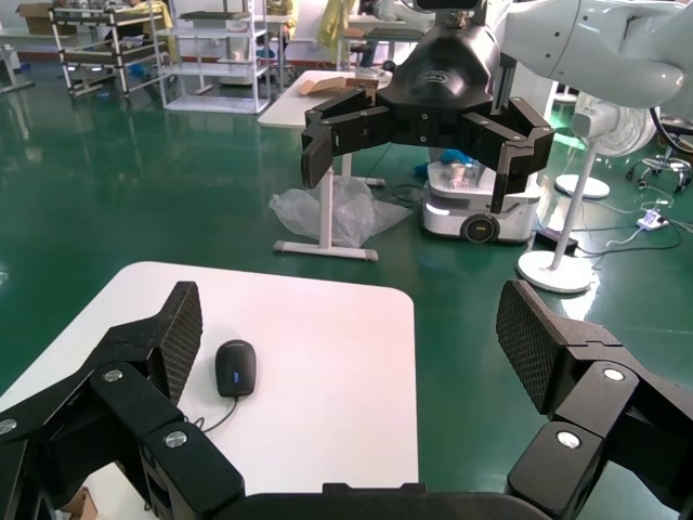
Pixel x=36, y=192 is at a depth of 2.8 m.
Pixel x=226, y=50 has a depth from the camera of 4.6 m.
In this image, the depth of pixel x=505, y=122 is roughly 0.3 m.
Pixel x=646, y=239 and pixel x=466, y=395 sit about 1.6 m from each other.
Of pixel x=600, y=30 and pixel x=646, y=239, the camera is farther from pixel x=646, y=239.
Pixel x=466, y=395 appears at a camera distance of 1.6 m.
